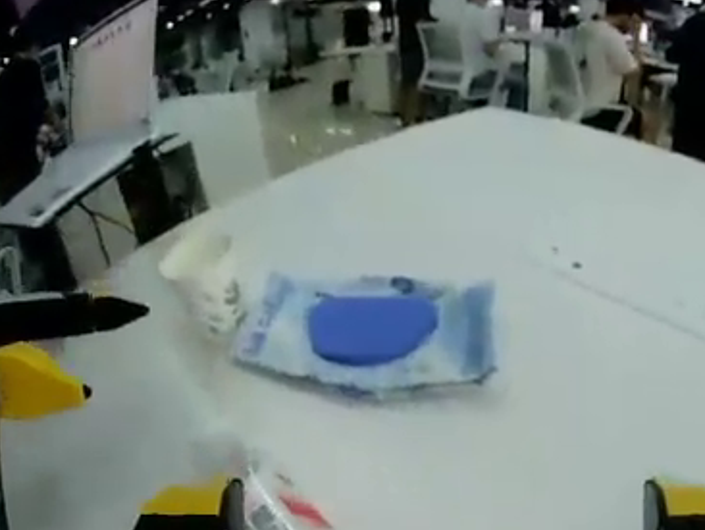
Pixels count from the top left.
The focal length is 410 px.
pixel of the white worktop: <621, 218>
